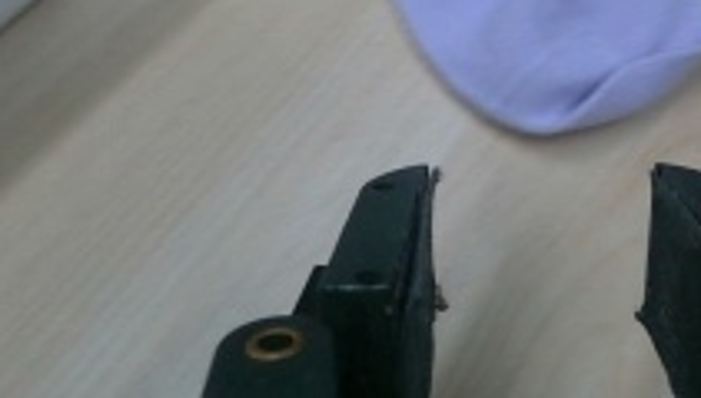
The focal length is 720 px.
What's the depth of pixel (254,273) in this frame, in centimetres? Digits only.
14.6

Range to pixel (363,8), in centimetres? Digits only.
17.8

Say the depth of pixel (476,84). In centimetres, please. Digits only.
16.4

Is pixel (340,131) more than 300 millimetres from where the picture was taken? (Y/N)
N

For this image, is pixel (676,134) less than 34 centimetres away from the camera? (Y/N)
Y

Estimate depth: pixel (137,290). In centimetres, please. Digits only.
14.5

